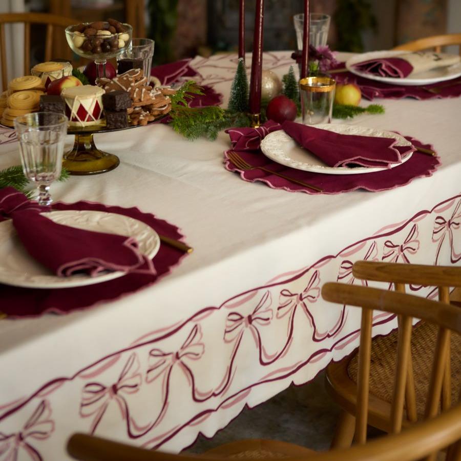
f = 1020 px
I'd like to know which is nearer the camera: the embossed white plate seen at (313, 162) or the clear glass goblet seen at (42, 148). the clear glass goblet
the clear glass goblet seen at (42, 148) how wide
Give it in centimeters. 6.9 centimeters
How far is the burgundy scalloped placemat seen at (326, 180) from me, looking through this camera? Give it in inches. 69.0 inches
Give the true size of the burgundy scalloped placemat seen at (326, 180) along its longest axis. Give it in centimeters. 35.9 centimeters
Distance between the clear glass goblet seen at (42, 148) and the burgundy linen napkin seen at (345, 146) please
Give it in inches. 21.3 inches
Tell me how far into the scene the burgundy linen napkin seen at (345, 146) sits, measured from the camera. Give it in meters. 1.793 meters
